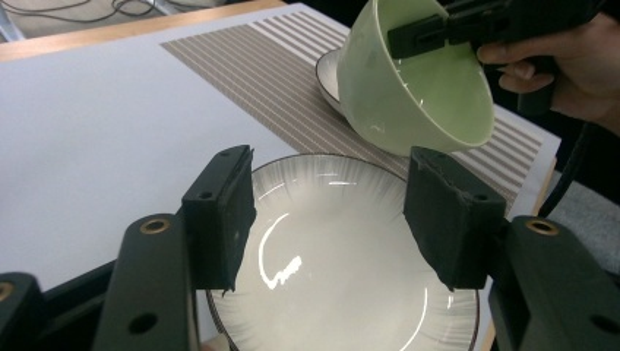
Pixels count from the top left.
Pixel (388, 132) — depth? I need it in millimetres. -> 199 mm
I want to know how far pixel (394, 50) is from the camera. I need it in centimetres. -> 24.6 cm
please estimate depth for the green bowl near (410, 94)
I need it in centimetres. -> 17.1 cm
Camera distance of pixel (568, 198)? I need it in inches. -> 56.3 in
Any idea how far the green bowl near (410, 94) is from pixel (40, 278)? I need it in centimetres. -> 25.2 cm
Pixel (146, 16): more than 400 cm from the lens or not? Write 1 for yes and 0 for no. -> 0
